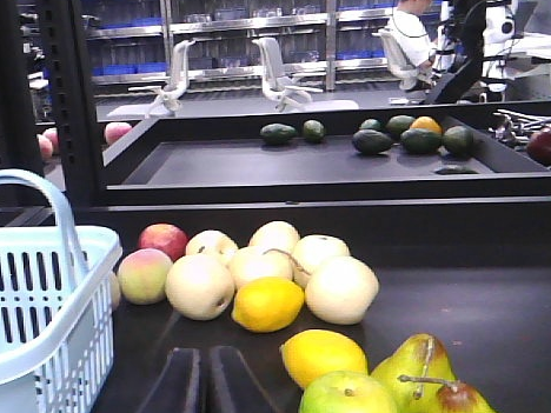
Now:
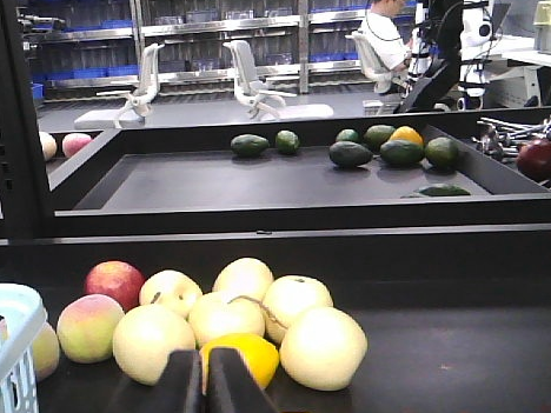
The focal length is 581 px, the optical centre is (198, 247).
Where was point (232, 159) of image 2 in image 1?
[261, 146]
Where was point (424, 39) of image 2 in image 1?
[448, 36]
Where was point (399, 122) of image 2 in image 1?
[419, 113]
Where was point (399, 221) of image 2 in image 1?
[413, 196]
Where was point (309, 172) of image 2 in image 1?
[333, 157]
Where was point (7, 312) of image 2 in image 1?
[89, 248]
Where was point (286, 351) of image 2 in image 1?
[310, 292]
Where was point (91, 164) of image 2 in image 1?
[133, 148]
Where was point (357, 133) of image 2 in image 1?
[379, 123]
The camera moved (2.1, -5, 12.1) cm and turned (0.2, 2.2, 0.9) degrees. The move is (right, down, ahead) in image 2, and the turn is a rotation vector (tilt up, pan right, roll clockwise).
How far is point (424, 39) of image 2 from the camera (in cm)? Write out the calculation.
Same point in image 1: (448, 36)
Lens distortion: small
Without the rotation = (448, 36) rotated by (-0.2, -2.2, -0.9) degrees = (418, 38)
Disparity in x = 418 − 424 = -6 px, too small to triangulate
Depth ≈ 236.9 cm
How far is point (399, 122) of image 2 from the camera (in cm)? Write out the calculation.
Same point in image 1: (419, 113)
Lens distortion: small
Without the rotation = (419, 113) rotated by (-0.2, -2.2, -0.9) degrees = (392, 114)
Disparity in y = 114 − 122 = -8 px, too small to triangulate
Depth ≈ 150.4 cm
